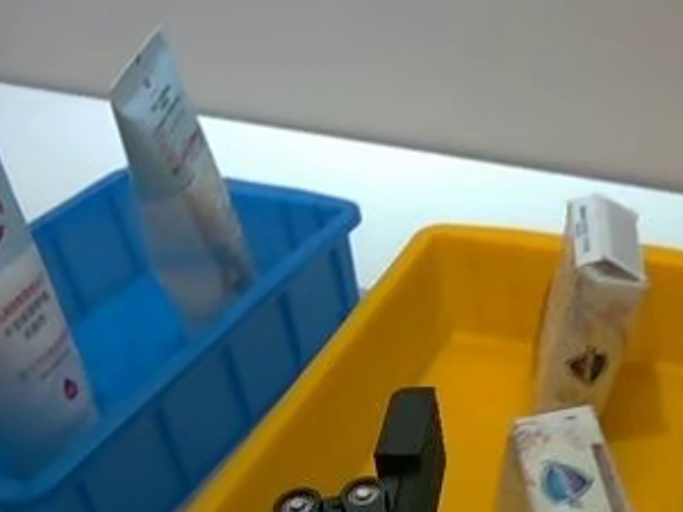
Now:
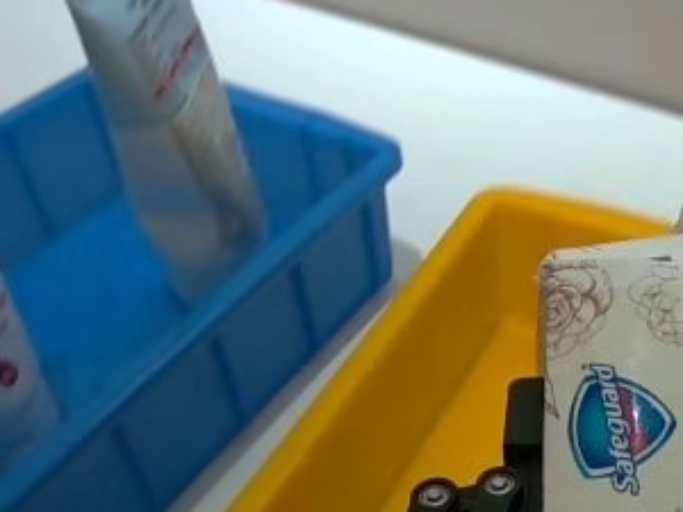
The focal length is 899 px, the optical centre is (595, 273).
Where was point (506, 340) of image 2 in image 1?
[453, 346]
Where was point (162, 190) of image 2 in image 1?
[177, 249]
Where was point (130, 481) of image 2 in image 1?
[169, 457]
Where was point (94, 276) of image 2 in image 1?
[120, 336]
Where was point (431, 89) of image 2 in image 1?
[382, 177]
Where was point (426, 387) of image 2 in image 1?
[391, 376]
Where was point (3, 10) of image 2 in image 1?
[20, 153]
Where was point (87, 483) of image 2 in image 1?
[139, 452]
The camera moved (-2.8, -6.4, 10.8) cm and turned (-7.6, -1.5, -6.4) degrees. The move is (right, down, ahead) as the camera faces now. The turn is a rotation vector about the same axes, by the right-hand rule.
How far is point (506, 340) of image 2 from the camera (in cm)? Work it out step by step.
Same point in image 1: (453, 346)
Lens distortion: small
Without the rotation = (453, 346) rotated by (7.6, 1.5, 6.4) degrees = (477, 212)
Shift in y = 212 - 340 = -128 px
Pixels from centre = 212 - 273 = -61 px
Depth = (focal length * move down - pixels from centre * move ahead) / shift = (899 * (-6.4) - (-61) * 10.8) / (-128) = (-5753.6 - (-658.8)) / (-128) = -5094.8 / (-128) = 39.8 cm
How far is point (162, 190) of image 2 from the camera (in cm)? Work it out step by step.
Same point in image 1: (177, 249)
Lens distortion: small
Without the rotation = (177, 249) rotated by (7.6, 1.5, 6.4) degrees = (211, 84)
Shift in y = 84 - 190 = -106 px
Pixels from centre = 84 - 273 = -189 px
Depth = (focal length * move down - pixels from centre * move ahead) / shift = (899 * (-6.4) - (-189) * 10.8) / (-106) = (-5753.6 - (-2041.2)) / (-106) = -3712.4 / (-106) = 35.0 cm
